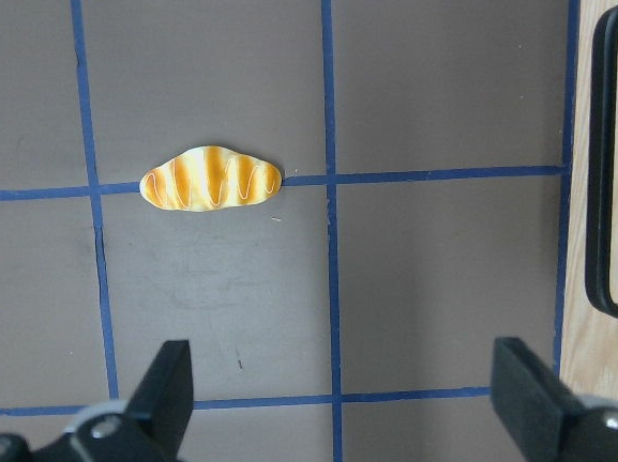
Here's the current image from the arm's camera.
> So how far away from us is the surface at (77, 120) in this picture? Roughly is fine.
approximately 49 centimetres
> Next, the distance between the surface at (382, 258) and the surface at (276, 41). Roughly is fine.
approximately 24 centimetres
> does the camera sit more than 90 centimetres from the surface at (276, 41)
no
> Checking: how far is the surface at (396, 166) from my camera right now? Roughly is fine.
approximately 51 centimetres
